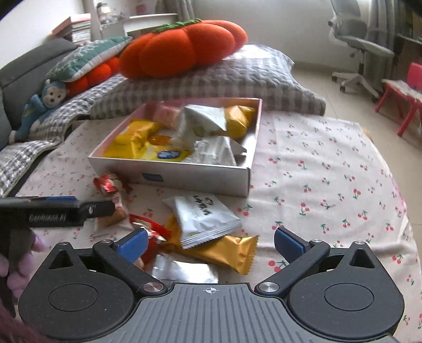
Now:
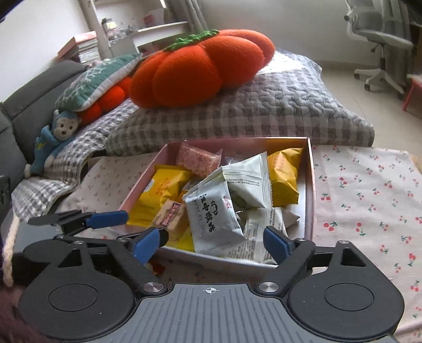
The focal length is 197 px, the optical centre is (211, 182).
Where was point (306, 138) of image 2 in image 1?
[258, 100]
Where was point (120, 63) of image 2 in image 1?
[111, 43]
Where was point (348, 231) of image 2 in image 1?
[290, 165]
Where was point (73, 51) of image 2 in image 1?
[67, 30]
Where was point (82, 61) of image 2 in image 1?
[74, 40]
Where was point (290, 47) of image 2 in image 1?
[272, 47]
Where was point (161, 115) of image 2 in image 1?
[143, 84]
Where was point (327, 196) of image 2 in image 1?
[274, 142]
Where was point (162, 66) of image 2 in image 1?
[149, 43]
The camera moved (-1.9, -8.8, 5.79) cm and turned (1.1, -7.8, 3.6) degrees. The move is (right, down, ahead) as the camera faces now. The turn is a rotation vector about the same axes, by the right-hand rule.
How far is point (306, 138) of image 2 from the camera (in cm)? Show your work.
Match in image 1: (258, 100)
Lens distortion: too large to triangulate
Estimated depth ≈ 26.6 cm
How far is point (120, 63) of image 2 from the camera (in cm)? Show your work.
Match in image 1: (111, 43)
Lens distortion: too large to triangulate
Estimated depth ≈ 63.9 cm
